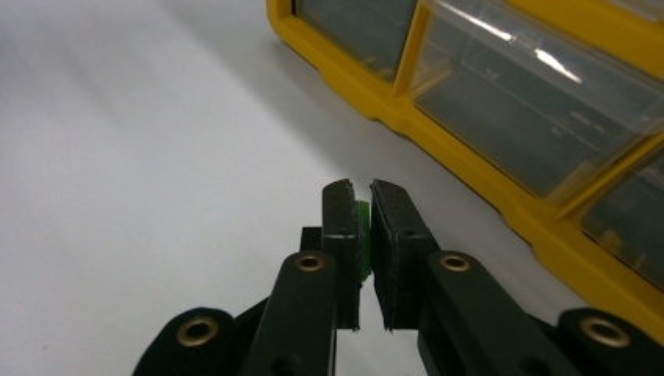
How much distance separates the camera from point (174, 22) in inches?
11.90

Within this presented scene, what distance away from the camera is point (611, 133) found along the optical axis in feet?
0.47

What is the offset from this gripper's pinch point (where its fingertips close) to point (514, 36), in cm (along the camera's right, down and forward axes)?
(7.0, -7.1, 3.2)

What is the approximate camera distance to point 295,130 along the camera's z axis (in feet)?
0.78

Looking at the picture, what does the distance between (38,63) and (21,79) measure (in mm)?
19

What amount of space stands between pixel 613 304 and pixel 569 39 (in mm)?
129

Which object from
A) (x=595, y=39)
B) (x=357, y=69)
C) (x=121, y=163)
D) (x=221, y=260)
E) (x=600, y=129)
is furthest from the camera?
(x=357, y=69)

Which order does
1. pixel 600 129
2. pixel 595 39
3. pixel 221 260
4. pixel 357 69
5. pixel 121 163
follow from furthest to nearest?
pixel 357 69, pixel 121 163, pixel 221 260, pixel 600 129, pixel 595 39

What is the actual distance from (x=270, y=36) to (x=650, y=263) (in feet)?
0.98

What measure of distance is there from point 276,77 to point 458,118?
5.64 inches

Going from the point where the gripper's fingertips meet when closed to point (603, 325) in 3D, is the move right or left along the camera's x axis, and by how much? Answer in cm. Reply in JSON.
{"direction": "right", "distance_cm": 3.6}

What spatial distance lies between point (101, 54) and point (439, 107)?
26.6 centimetres

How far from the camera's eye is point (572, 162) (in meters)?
0.16

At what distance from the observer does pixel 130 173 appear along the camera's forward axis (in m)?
0.21

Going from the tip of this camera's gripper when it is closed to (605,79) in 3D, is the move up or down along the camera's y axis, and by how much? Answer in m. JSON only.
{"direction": "up", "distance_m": 0.047}

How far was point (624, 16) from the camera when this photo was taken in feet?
0.38

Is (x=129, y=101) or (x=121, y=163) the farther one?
(x=129, y=101)

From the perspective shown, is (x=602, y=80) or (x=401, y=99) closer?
(x=602, y=80)

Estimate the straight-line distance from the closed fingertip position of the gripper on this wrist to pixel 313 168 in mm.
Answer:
112

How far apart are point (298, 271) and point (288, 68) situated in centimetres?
24.0

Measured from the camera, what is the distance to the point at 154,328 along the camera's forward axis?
0.531 ft

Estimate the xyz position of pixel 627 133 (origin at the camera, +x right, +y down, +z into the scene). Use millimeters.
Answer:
(122, -22, 139)

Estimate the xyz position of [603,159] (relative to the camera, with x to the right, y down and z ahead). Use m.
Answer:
(0.122, -0.013, 0.151)

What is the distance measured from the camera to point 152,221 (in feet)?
0.63

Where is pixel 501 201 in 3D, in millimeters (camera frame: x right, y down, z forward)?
(98, 8, 195)

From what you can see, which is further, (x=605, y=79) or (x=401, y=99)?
(x=401, y=99)

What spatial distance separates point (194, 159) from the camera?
21.9cm
